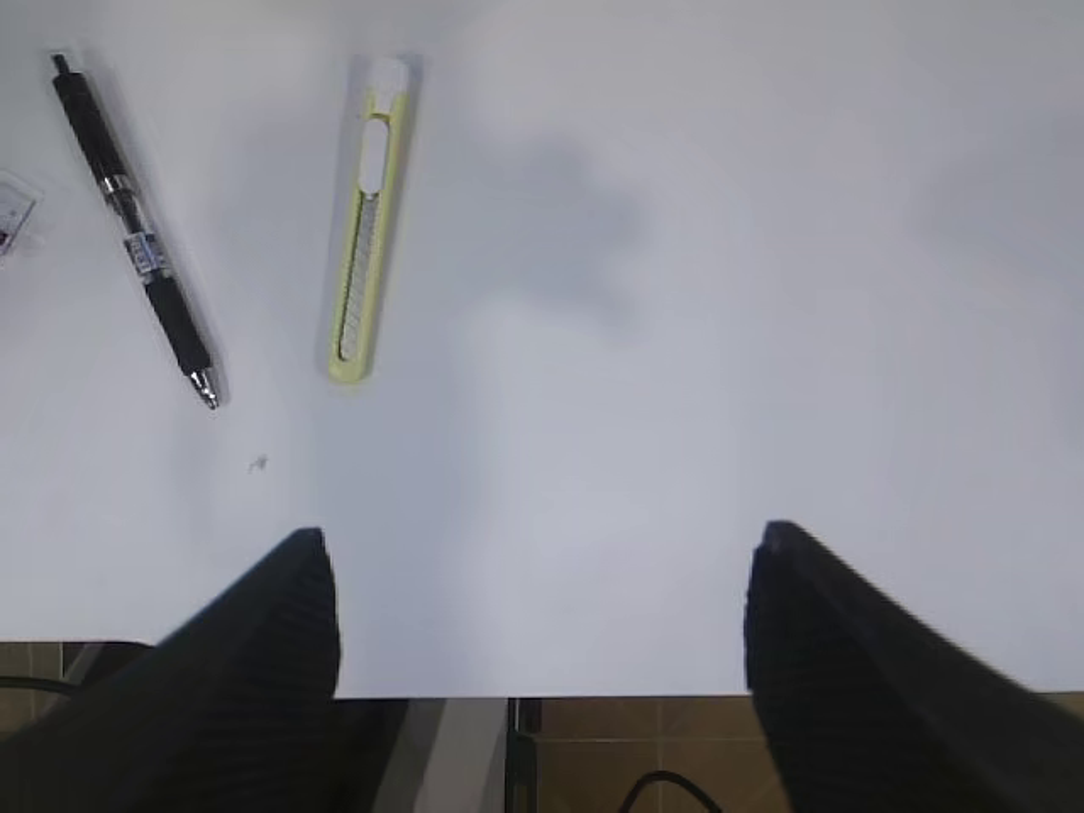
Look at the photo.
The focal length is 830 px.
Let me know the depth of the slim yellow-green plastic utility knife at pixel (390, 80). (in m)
0.320 m
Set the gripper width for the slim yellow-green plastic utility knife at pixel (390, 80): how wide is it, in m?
0.016 m
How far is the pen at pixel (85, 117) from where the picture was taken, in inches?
12.5 in
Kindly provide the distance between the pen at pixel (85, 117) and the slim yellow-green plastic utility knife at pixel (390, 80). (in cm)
11.6 cm
